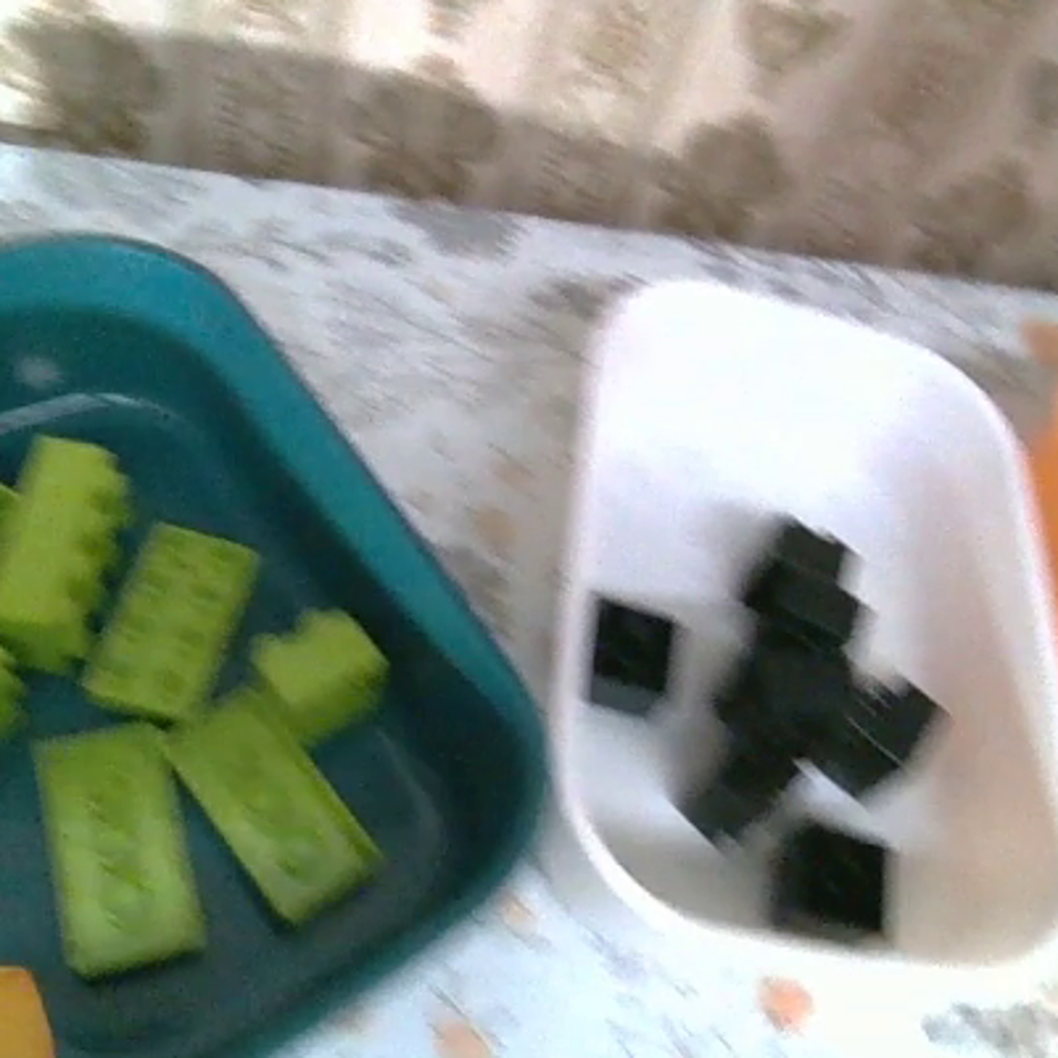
Operator: Suppose the picture is shown in a mirror. Does the lime-green lego at (125, 890) then appear on the left?
Robot: no
Operator: Imagine wiping the image blank with a sideways stroke beginning at the right border. Does the white container at (742, 410) vanish ahead of the centre point?
Robot: yes
Operator: Would the white container at (742, 410) fit inside a box that only just holds the lime-green lego at (125, 890)?
Robot: no
